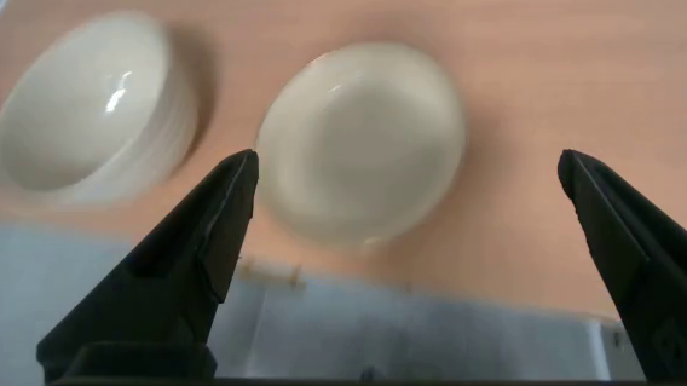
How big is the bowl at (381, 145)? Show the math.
Physical size ≈ 14.3 cm
Edges: (257, 145), (463, 145)
Apparent size = 463 - 257 = 206 px
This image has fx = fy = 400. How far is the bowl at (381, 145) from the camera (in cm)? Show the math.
Depth = focal length * physical size / apparent size = 400 * 14.3 / 206 = 27.8 cm
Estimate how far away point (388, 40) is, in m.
0.304
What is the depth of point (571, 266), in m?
0.211
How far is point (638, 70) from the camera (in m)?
0.248
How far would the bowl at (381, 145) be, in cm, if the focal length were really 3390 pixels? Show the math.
Depth = focal length * physical size / apparent size = 3390 * 14.3 / 206 = 235.3 cm
